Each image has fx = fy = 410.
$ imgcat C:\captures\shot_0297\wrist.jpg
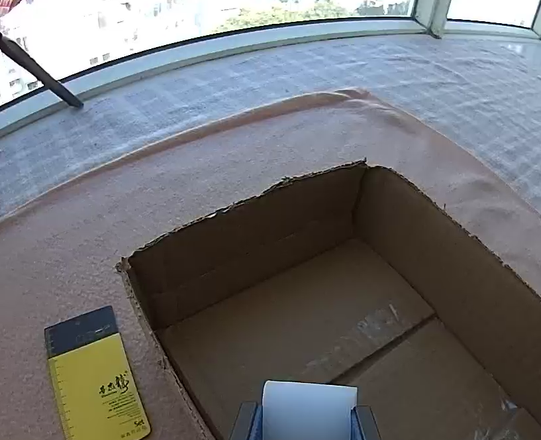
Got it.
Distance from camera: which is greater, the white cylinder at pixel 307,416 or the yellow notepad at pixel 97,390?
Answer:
That would be the yellow notepad.
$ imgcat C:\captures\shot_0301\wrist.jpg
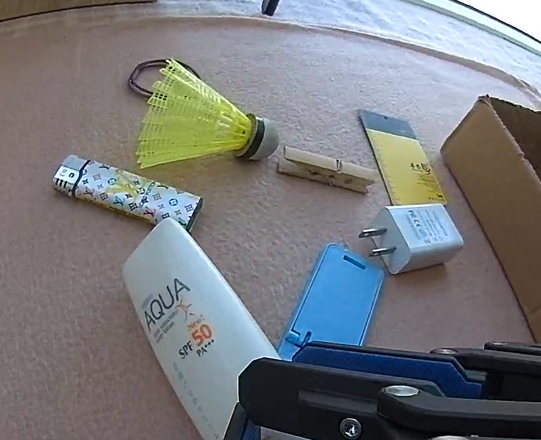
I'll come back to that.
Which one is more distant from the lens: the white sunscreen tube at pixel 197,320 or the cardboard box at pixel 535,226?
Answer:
That's the cardboard box.
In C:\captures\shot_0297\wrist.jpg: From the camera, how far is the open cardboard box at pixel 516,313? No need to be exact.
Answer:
Depth: 19 cm.
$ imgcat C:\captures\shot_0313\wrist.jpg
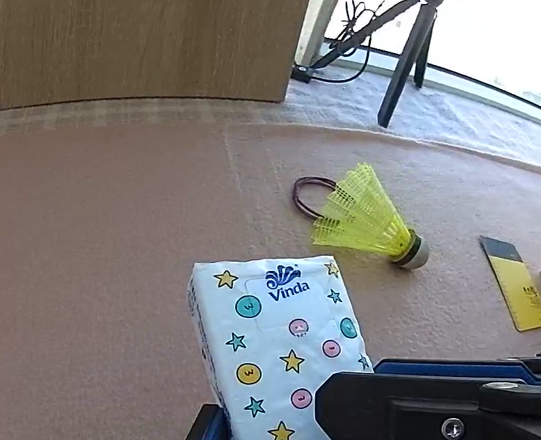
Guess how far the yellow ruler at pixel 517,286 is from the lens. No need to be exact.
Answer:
The yellow ruler at pixel 517,286 sits about 30 cm away.
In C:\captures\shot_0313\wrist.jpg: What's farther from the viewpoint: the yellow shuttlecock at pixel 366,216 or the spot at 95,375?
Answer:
The yellow shuttlecock at pixel 366,216 is the farther one.
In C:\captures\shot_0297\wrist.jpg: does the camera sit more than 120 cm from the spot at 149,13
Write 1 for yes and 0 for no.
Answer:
0
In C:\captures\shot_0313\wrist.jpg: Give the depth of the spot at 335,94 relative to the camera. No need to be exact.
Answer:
47 cm or so.
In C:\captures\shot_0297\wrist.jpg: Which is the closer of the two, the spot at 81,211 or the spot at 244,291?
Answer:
The spot at 244,291, by the look of it.
